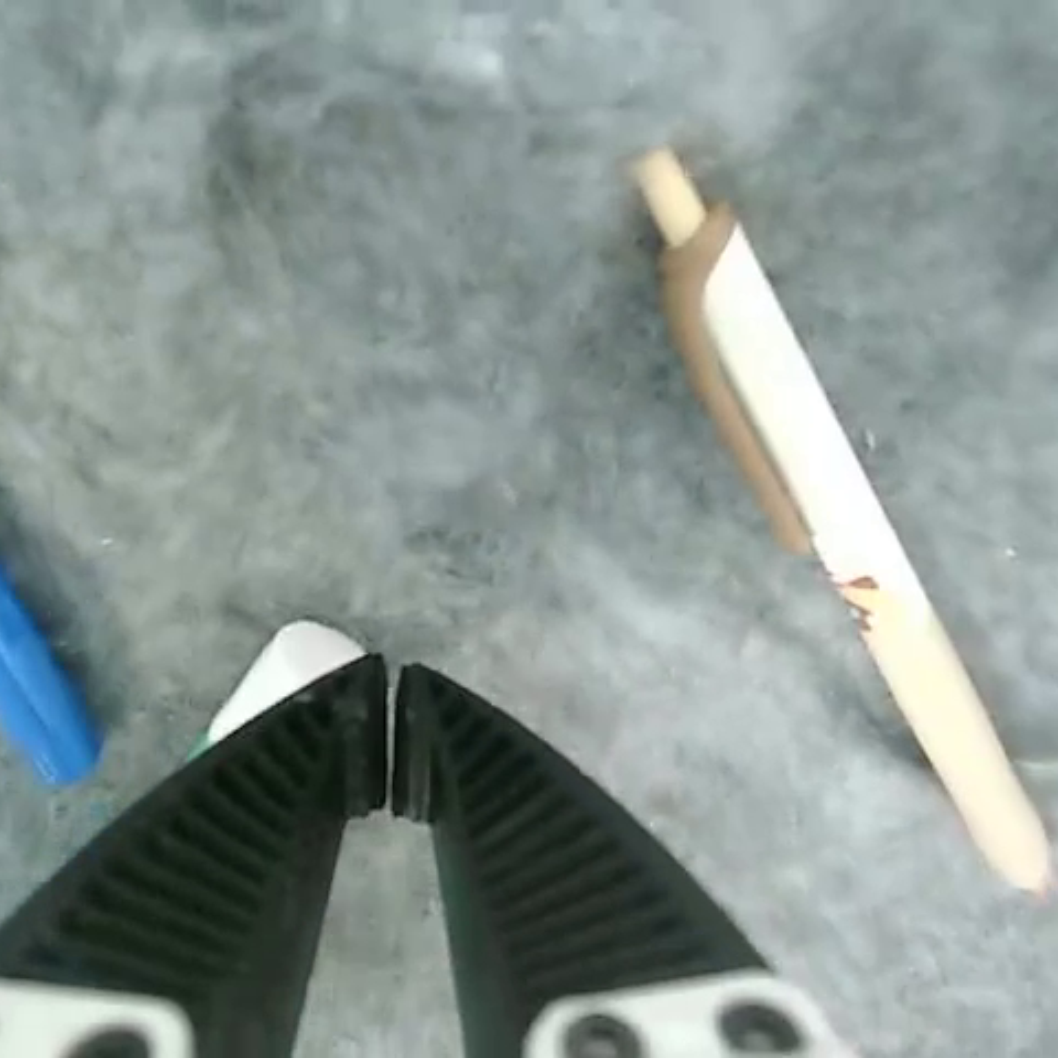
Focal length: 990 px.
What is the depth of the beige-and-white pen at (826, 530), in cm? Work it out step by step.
Physical span ≈ 1.3 cm
Opposite edges: (791, 549), (879, 504)
Span in pixels = √((879 - 791)² + (549 - 504)²) = 99 px
Distance = focal length × physical span / span in pixels = 990 × 1.3 / 99 = 13.0 cm
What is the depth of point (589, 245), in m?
0.13
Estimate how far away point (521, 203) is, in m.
0.13
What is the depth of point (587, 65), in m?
0.12
